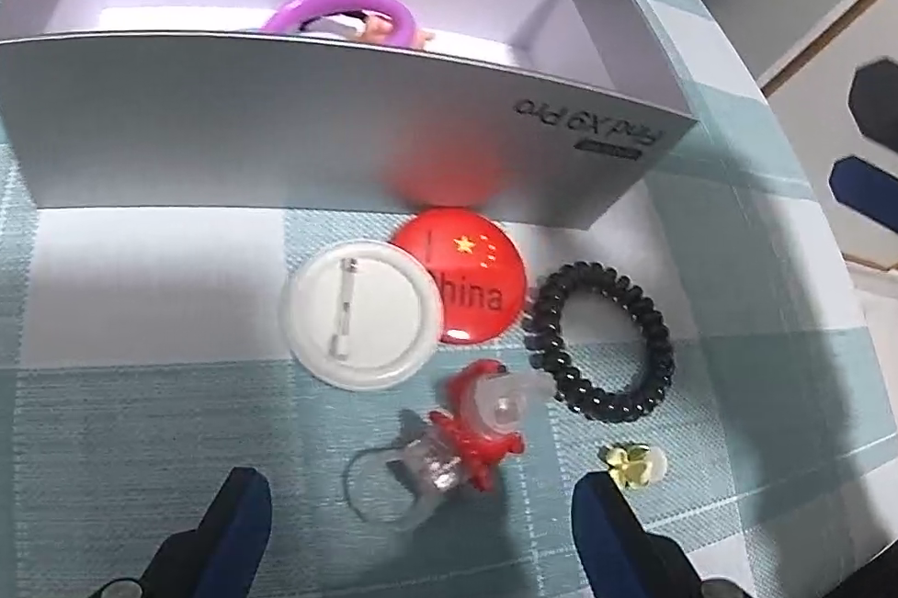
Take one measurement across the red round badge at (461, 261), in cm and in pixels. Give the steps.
Real size ≈ 4.1 cm
Edge pixels: (435, 208), (499, 334)
Size in the image = sqrt((499 - 435)^2 + (334 - 208)^2) = 141 px
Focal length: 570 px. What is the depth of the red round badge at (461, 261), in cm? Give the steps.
Distance = focal length * real size / size in the image = 570 * 4.1 / 141 = 16.6 cm
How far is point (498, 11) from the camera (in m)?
0.197
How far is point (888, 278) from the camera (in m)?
0.923
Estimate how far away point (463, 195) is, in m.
0.162
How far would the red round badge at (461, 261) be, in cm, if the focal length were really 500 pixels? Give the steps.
Distance = focal length * real size / size in the image = 500 * 4.1 / 141 = 14.5 cm
